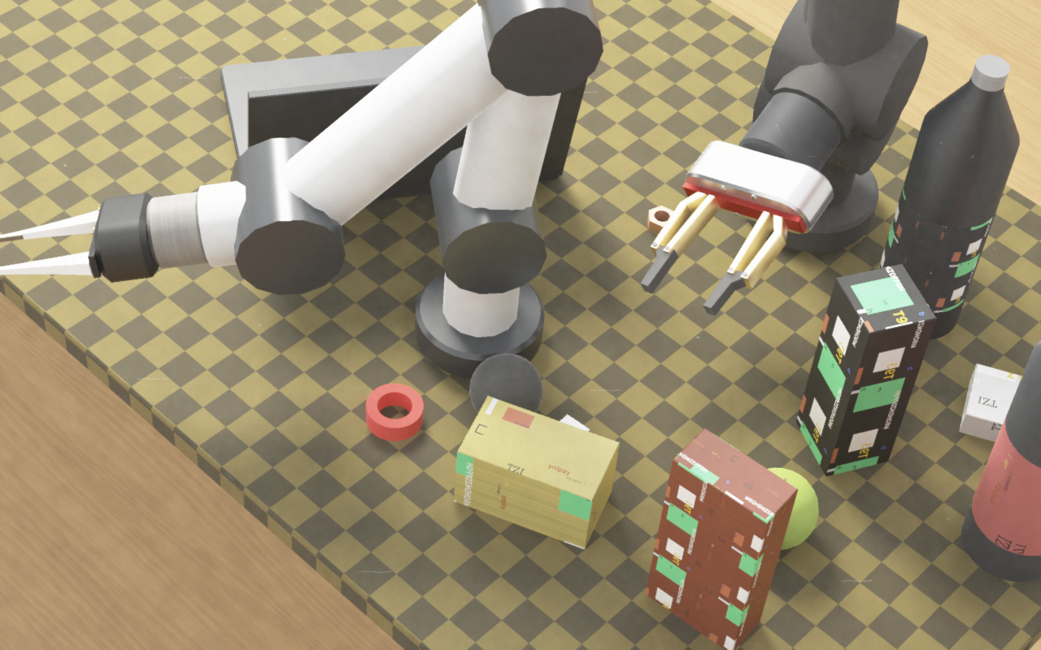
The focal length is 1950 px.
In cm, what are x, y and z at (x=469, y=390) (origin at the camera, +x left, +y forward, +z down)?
(4.6, 176.8, 5.9)

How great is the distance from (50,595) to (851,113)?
122.1cm

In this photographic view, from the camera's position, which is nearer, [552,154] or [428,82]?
[428,82]

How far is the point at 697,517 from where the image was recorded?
155.5 centimetres

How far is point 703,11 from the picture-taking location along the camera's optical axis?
2.21 metres

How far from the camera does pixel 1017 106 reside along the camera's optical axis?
3.18 m

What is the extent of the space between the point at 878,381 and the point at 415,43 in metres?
0.71

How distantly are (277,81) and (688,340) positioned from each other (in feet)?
1.75

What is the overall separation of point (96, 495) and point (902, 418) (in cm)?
120.4

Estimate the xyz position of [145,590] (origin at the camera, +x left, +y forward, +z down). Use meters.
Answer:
(0.470, 2.444, 0.333)

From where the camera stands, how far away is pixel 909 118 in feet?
10.30

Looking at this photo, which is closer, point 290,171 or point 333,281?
point 290,171

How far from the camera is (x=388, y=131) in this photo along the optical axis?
1.60 m

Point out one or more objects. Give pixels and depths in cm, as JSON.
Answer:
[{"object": "bottle", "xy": [954, 190], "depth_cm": 174.3}]

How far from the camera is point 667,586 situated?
5.387 feet

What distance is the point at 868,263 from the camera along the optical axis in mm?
1956

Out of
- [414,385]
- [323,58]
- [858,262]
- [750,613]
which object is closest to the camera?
[750,613]

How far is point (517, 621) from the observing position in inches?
64.76
